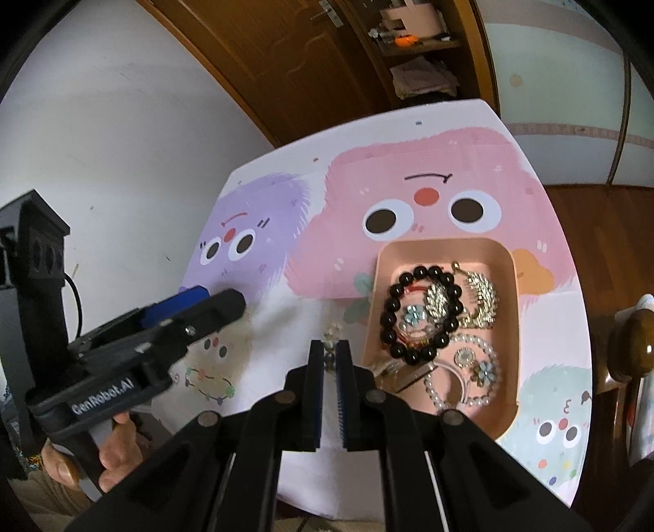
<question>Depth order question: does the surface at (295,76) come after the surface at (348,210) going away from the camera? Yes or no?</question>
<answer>Yes</answer>
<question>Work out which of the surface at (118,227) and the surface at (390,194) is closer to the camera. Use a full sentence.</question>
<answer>Of the surface at (118,227) and the surface at (390,194), the camera is closer to the surface at (390,194).</answer>
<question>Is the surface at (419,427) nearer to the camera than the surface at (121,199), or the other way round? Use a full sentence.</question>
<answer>The nearer to the camera, of the surface at (121,199) and the surface at (419,427), is the surface at (419,427).</answer>
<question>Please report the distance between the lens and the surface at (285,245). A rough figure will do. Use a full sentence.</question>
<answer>Along the camera's viewing axis, the surface at (285,245) is 0.38m out.</answer>
